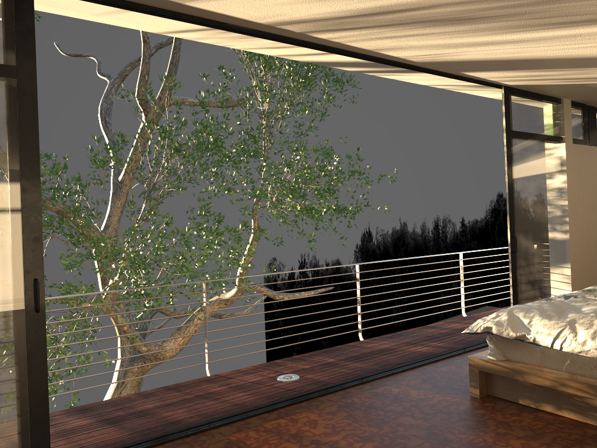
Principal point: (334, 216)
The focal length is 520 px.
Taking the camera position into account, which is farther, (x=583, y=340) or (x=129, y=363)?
(x=129, y=363)

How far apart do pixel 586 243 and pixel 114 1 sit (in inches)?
212

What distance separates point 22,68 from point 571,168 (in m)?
5.29

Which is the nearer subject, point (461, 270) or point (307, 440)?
point (307, 440)

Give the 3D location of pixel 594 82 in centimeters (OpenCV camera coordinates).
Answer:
(232, -119, 458)

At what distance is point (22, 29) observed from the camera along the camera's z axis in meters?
2.55

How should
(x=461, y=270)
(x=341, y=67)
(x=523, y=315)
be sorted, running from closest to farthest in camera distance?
(x=523, y=315) → (x=341, y=67) → (x=461, y=270)

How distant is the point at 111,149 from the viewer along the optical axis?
24.2 feet

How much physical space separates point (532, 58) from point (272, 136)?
5.31 m

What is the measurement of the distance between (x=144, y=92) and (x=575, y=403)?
6025 millimetres

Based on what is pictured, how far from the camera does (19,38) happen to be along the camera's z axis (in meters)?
2.54

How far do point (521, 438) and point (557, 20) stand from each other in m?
2.26

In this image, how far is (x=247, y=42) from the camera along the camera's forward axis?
12.5 ft

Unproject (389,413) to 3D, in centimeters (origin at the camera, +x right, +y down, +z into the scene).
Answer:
(34, 124, 323)

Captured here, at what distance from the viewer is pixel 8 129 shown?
2.51 m

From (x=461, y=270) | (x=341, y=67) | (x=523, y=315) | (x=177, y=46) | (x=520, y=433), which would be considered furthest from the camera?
(x=177, y=46)

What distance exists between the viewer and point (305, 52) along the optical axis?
4.05 meters

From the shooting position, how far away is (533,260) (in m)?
5.31

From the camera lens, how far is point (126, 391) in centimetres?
1103

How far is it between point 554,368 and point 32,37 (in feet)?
11.2

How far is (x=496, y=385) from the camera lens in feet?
11.3

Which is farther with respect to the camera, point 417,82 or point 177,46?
point 177,46

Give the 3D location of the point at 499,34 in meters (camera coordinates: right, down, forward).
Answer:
(1.00, -1.10, 3.12)
